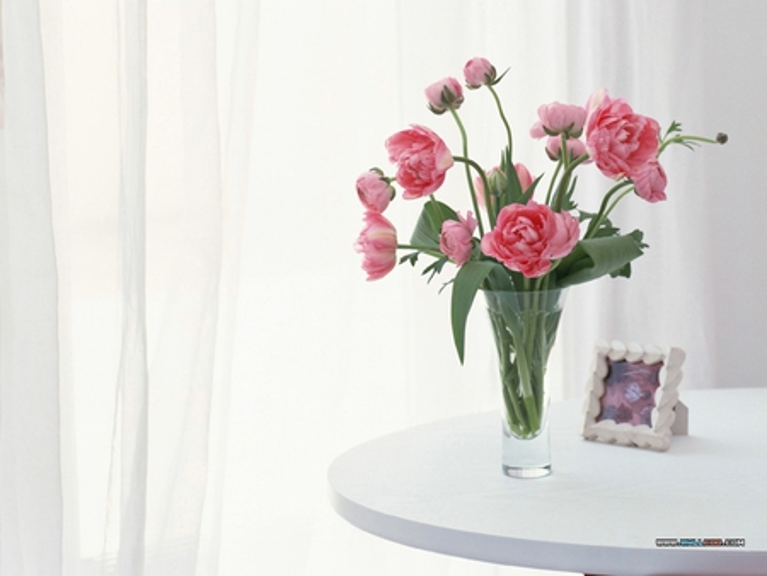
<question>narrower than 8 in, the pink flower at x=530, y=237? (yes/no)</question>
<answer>Yes.</answer>
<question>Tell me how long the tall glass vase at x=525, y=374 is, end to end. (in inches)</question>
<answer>Roughly 8.2 in.</answer>
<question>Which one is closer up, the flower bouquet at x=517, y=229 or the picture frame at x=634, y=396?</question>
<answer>The flower bouquet.</answer>
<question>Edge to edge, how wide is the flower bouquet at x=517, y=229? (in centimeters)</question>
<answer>Roughly 41.7 cm.</answer>
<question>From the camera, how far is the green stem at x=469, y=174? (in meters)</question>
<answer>Roughly 1.850 m.</answer>
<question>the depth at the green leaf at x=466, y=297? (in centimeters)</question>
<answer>Roughly 173.6 cm.</answer>
